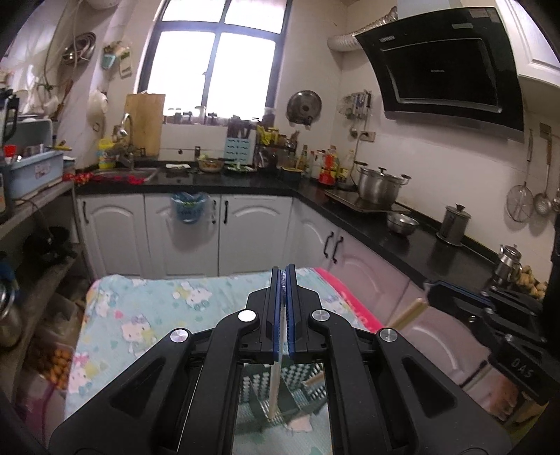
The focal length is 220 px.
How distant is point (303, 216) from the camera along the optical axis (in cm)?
115.7

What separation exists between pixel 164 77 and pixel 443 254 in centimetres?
203.9

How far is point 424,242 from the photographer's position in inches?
28.30

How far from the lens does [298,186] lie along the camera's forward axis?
1.300 m

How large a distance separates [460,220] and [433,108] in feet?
1.909

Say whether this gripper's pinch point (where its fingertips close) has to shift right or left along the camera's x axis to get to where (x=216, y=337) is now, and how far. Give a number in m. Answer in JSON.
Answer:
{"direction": "left", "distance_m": 0.021}

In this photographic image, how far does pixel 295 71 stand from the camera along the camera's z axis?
1.459 m

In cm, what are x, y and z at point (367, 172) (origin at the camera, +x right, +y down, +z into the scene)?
(42.3, -24.6, 96.4)

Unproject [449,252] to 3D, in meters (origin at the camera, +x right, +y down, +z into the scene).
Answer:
(0.677, 0.117, 0.657)

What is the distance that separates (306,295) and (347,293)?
630 mm

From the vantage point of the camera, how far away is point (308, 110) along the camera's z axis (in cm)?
155.4

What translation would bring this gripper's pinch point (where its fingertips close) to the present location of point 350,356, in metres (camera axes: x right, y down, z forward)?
(0.023, 0.007, -0.074)

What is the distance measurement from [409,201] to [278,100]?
1.221 m

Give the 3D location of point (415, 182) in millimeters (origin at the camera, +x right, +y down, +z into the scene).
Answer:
(787, -235, 1054)

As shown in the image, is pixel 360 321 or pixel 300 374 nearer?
pixel 300 374

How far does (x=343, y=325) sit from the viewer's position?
7.1cm

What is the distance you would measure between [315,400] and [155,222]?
1068mm

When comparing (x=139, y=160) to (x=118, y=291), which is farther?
(x=139, y=160)

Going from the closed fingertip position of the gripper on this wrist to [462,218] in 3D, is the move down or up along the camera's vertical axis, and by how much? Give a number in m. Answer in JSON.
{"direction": "up", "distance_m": 0.055}

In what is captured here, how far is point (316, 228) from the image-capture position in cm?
103.7

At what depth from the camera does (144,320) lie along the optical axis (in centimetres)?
41.3

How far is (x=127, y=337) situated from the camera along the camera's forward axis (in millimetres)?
348

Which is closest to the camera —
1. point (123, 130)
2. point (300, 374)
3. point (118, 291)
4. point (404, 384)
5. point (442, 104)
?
point (404, 384)

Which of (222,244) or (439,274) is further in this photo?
(222,244)

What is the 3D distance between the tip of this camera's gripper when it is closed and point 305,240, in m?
1.015

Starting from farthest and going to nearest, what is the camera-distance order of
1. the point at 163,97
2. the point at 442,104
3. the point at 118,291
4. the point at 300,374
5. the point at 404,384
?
the point at 163,97 → the point at 442,104 → the point at 118,291 → the point at 300,374 → the point at 404,384

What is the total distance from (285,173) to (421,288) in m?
1.117
